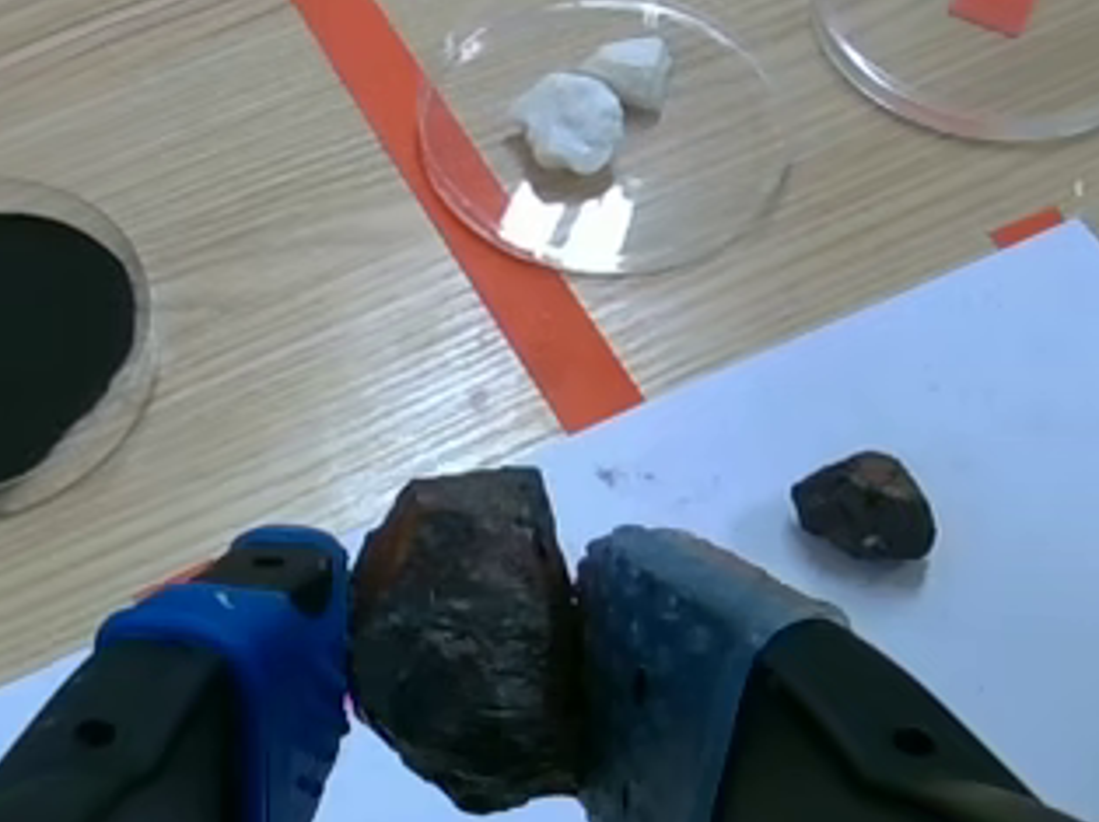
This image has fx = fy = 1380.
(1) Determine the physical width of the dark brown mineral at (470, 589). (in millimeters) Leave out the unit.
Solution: 23
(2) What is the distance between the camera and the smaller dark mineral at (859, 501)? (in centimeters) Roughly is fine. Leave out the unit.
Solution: 27
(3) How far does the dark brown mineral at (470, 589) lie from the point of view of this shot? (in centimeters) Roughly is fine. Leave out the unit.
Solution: 13
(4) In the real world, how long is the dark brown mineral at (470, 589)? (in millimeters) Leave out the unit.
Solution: 34
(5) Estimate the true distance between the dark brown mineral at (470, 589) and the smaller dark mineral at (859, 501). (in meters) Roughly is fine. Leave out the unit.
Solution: 0.17
